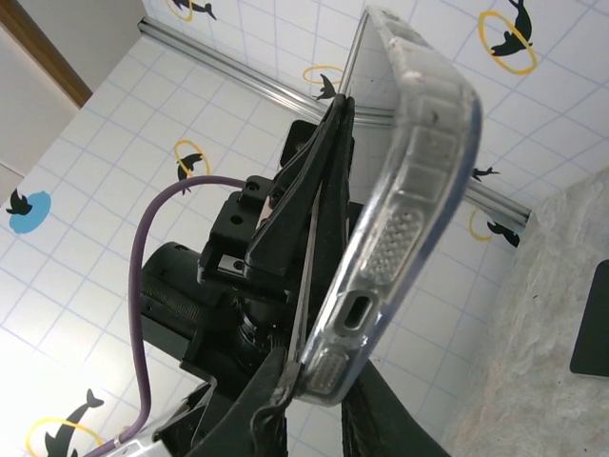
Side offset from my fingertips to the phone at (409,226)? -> Right by 1.3 centimetres
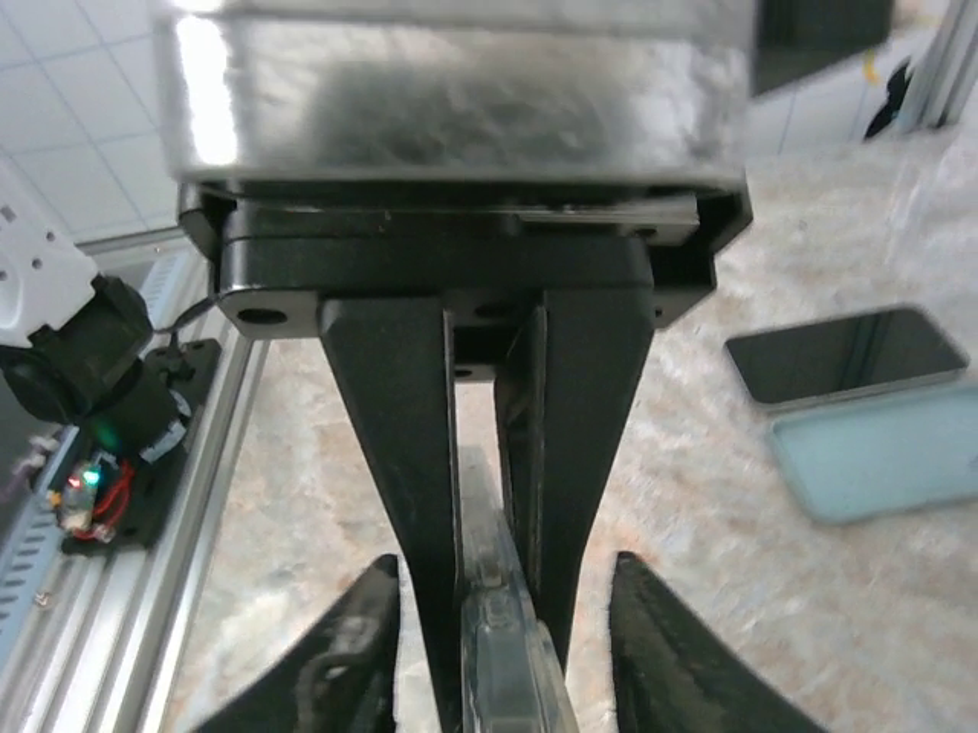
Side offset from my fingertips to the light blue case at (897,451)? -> Right by 24.6 centimetres
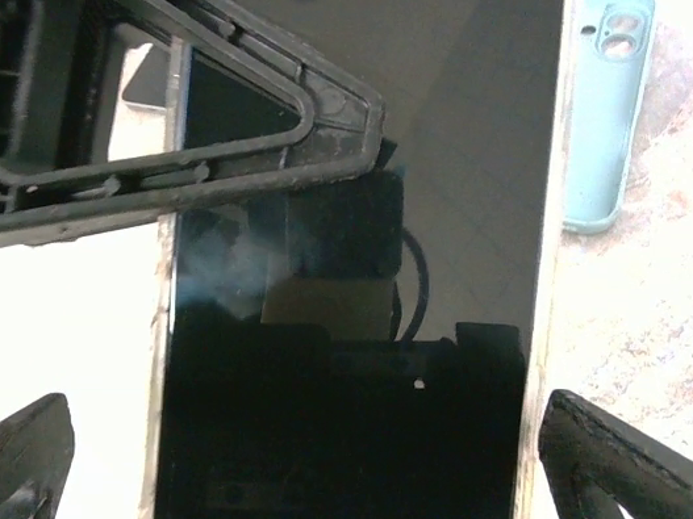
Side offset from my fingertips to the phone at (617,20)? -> Right by 17.5 centimetres
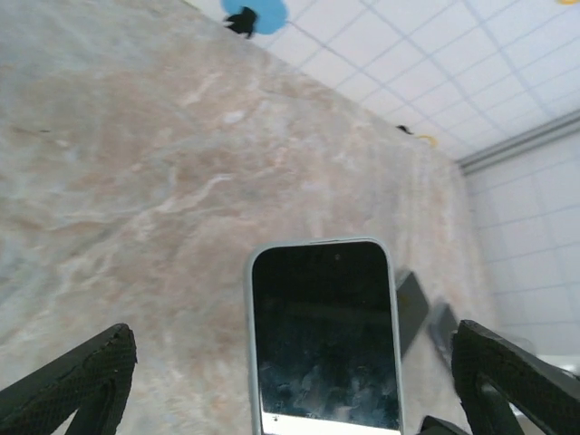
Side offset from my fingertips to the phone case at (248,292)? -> Left by 1.9 centimetres
